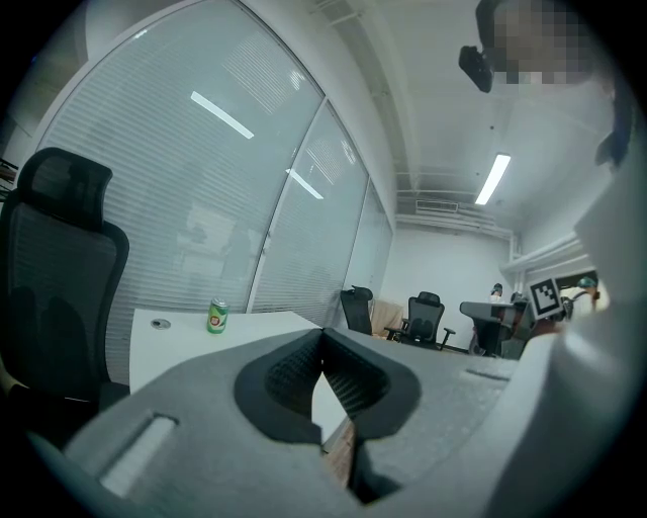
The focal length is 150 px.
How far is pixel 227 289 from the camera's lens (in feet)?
2.12

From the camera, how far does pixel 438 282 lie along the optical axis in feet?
10.18

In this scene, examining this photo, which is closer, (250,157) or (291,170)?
(250,157)

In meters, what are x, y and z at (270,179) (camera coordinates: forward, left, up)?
(0.727, 0.283, 0.402)

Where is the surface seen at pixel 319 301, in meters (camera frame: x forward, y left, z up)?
(1.325, 0.040, -0.410)

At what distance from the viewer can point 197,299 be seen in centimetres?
52.9

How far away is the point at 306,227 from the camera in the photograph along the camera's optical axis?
1.02 meters

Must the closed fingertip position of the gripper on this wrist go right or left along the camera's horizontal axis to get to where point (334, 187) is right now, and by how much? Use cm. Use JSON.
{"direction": "right", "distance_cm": 7.3}

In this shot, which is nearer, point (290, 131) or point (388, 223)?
point (290, 131)

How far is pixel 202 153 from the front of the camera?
1.432 ft

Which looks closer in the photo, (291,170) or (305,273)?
(291,170)

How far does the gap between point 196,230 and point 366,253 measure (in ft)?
6.50

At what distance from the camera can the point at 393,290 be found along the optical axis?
11.273 ft

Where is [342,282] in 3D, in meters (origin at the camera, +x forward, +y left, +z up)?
(1.632, -0.193, -0.290)

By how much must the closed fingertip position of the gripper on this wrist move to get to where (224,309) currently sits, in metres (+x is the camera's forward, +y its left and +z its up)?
(0.322, 0.332, -0.120)

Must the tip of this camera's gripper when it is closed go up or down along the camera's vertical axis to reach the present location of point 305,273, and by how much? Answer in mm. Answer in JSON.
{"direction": "down", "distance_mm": 75}

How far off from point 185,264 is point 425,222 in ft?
13.36

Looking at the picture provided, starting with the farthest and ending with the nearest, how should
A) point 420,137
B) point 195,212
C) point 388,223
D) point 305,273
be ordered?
1. point 388,223
2. point 420,137
3. point 305,273
4. point 195,212

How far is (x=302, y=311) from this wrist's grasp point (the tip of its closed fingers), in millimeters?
1116

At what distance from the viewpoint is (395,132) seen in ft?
6.80

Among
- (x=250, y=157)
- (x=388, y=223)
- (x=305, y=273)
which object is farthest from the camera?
(x=388, y=223)

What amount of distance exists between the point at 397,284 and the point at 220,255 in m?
3.68

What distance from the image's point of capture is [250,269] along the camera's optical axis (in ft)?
2.40

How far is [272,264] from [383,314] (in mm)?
2780

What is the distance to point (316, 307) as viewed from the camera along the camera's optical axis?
4.288 feet

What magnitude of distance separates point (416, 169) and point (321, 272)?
9.623 ft

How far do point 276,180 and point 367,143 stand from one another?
1.53 m
